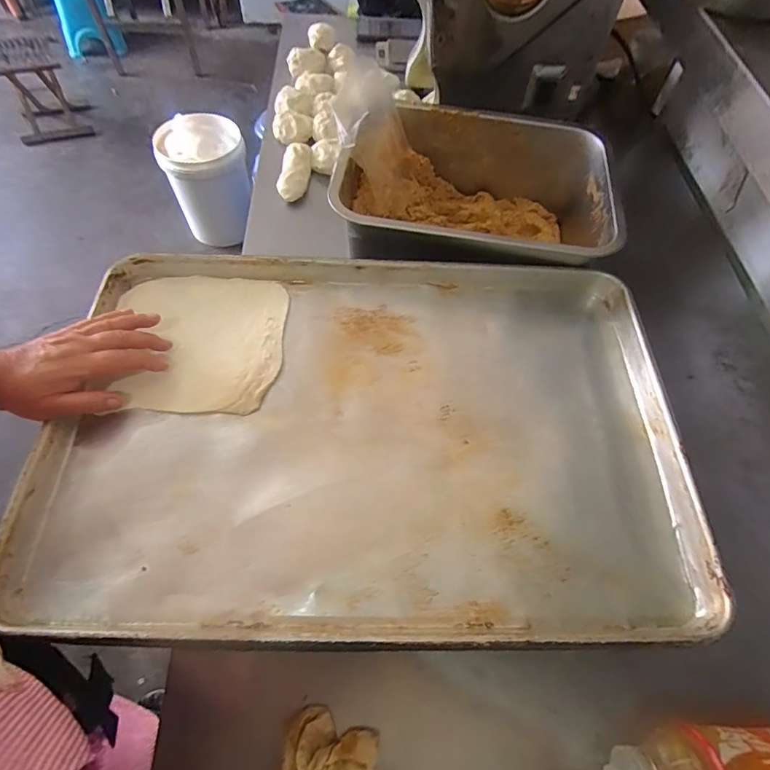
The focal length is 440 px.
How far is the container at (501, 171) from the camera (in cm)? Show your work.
Edge pixels: (328, 193), (621, 202)
Actual size ≈ 40.2 cm
Apparent size = sqrt((621 - 328)^2 + (202 - 193)^2) = 293 px
Depth = focal length * actual size / apparent size = 440 * 40.2 / 293 = 60.4 cm
